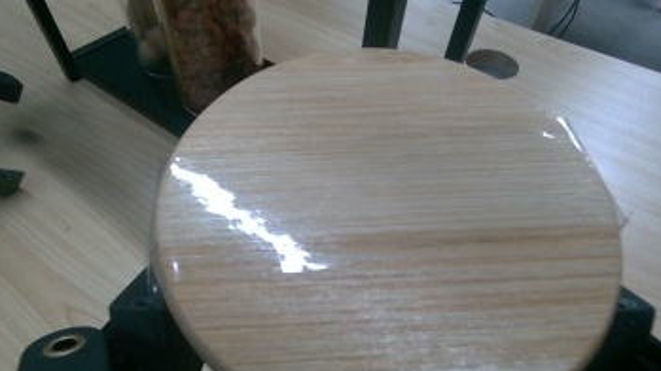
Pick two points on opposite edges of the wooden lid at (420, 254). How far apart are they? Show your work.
True size ≈ 7.7 cm
Opposite edges: (158, 202), (616, 294)
Size in pixels = √((616 - 158)² + (294 - 202)²) = 467 px
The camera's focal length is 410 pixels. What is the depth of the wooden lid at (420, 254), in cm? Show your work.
Depth = focal length · true size / size in pixels = 410 · 7.7 / 467 = 6.8 cm
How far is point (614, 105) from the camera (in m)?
0.39
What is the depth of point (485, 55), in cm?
42.7
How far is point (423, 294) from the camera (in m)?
0.06
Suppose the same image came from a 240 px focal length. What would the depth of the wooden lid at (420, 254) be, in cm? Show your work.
Depth = focal length · true size / size in pixels = 240 · 7.7 / 467 = 4.0 cm
